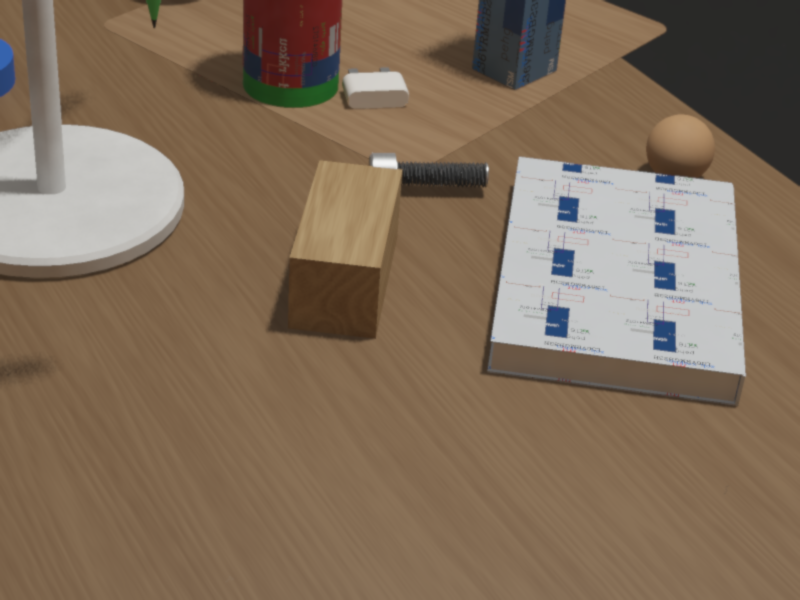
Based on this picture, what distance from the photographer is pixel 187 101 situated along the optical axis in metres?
1.053

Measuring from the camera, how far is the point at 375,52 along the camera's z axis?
1127mm

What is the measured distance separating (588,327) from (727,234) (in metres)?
0.134

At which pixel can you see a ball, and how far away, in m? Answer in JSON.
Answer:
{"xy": [680, 147], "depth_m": 0.978}

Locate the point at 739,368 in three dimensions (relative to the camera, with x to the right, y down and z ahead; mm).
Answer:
(175, 35, 818)

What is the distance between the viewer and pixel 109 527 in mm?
725

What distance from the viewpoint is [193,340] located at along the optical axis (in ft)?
2.765

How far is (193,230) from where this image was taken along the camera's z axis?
92.8cm

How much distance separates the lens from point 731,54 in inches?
103.38

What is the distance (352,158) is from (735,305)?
0.894 ft

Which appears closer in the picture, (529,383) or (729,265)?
(529,383)

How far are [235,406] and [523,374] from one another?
0.153 m

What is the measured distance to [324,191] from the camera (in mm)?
884

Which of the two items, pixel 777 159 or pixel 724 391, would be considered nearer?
pixel 724 391

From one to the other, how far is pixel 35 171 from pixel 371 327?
0.241 meters

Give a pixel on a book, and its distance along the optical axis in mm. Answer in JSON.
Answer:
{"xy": [621, 283], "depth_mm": 874}

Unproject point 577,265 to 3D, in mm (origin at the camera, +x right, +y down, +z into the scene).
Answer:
(99, -19, 886)

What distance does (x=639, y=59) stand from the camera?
2590 millimetres

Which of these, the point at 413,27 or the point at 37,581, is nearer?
the point at 37,581
